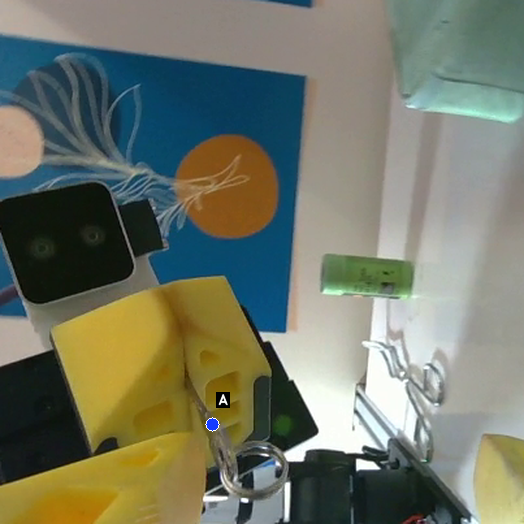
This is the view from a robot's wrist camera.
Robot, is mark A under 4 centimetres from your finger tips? No.
